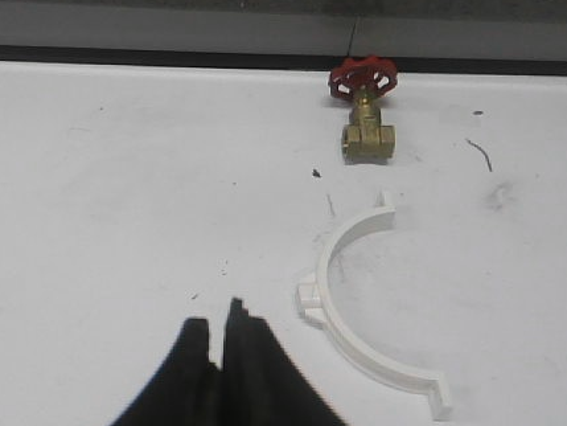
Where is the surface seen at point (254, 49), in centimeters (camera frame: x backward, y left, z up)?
(-52.8, 2.4, 13.3)

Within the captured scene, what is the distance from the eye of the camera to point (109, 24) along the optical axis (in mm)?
498

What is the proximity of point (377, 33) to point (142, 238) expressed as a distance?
0.25 m

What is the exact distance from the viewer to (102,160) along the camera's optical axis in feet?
1.50

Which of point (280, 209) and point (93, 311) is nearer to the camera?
point (93, 311)

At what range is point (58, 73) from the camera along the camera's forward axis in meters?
0.51

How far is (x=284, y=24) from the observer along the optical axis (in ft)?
1.66

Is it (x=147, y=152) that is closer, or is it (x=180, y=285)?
(x=180, y=285)

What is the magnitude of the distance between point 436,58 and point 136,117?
25.2cm

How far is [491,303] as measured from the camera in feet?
1.36

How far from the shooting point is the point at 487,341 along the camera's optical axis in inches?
15.73

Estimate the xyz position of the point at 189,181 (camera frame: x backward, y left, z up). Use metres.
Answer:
(-0.454, 0.066, 0.022)

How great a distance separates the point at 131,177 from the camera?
450 millimetres

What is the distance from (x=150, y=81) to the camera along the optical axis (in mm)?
512

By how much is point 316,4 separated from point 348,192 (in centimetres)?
14.6

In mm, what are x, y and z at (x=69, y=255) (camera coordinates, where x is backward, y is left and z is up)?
(-406, 137, -28)

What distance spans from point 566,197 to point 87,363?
342 mm

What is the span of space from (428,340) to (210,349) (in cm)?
13.0

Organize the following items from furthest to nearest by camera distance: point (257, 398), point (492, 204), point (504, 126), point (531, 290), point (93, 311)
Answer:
point (504, 126), point (492, 204), point (531, 290), point (93, 311), point (257, 398)

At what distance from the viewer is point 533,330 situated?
407 millimetres

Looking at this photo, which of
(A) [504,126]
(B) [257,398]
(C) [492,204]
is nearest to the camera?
(B) [257,398]

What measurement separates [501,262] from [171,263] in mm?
214
